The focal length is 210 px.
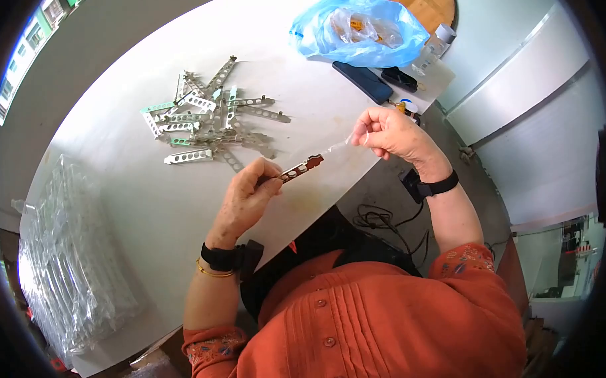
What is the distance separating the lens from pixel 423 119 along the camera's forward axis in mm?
1397

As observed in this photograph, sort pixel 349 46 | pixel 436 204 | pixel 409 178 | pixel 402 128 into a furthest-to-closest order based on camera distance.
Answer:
pixel 349 46 → pixel 409 178 → pixel 436 204 → pixel 402 128

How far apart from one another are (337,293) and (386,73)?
523mm

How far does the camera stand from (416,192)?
0.332 metres

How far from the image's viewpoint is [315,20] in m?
0.403

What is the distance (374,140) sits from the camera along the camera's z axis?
0.299 metres

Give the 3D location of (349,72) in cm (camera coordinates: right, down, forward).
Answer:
(12.1, -30.0, 45.6)

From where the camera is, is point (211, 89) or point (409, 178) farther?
point (211, 89)

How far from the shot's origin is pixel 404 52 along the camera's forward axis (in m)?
0.376

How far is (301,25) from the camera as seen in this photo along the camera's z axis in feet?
1.326

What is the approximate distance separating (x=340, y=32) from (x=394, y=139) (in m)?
0.409

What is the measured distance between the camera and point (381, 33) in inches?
17.66

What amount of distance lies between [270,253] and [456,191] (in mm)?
334

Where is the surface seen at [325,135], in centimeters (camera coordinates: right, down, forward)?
(4.6, -10.9, 40.8)

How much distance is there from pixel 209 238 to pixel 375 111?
33.3 centimetres

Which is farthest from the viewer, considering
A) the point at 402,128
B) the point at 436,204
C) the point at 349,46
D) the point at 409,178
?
the point at 349,46

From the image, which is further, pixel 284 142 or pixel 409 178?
pixel 284 142

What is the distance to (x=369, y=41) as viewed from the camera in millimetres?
360

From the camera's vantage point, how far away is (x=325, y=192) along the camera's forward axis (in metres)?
0.386

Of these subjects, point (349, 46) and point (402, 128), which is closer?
point (402, 128)

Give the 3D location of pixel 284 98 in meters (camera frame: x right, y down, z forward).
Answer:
(-0.042, -0.200, 0.421)

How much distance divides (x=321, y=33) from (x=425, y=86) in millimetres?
347

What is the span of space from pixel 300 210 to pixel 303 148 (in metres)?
0.123
